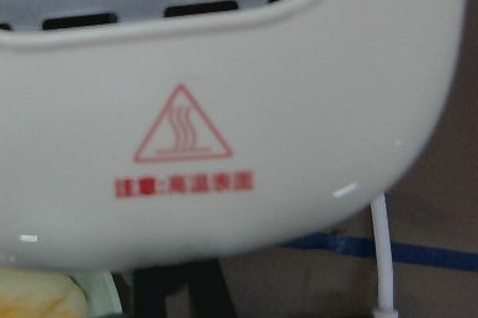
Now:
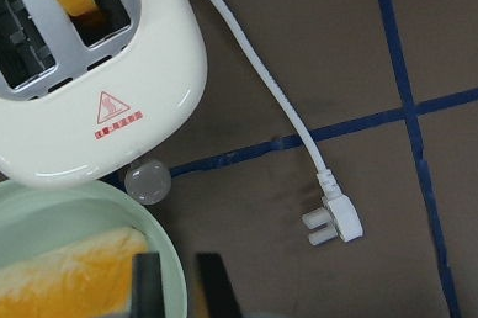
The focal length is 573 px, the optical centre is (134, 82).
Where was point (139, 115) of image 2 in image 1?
[246, 182]
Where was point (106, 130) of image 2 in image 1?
[149, 184]
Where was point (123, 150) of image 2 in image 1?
[166, 246]
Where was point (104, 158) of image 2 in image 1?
[108, 244]
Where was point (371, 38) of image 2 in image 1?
out of view
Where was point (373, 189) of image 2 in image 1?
out of view
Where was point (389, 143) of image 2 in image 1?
out of view
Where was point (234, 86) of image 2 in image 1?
hidden
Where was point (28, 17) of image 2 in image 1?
out of view
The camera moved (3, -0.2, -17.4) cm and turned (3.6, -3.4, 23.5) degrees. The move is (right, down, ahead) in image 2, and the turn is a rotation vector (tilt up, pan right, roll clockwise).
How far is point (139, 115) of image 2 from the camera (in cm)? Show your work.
In image 1: (246, 182)
Lens distortion: small
With the camera's turn undone = (246, 182) rotated by (-3.6, 3.4, -23.5) degrees = (321, 159)
Disparity in x = 321 - 139 = 182 px
Pixels from centre = 321 - 134 = 187 px
Depth = (focal length × move right - pixels from centre × move ahead) / disparity = (573 × 3 - 187 × (-17.4)) / 182 = (1719 - (-3253.8)) / 182 = 4972.8 / 182 = 27.3 cm
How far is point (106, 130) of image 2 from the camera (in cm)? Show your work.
In image 1: (149, 184)
Lens distortion: small
With the camera's turn undone = (149, 184) rotated by (-3.6, 3.4, -23.5) degrees = (230, 200)
Disparity in x = 230 - 106 = 124 px
Pixels from centre = 230 - 134 = 96 px
Depth = (focal length × move right - pixels from centre × move ahead) / disparity = (573 × 3 - 96 × (-17.4)) / 124 = (1719 - (-1670.4)) / 124 = 3389.4 / 124 = 27.3 cm
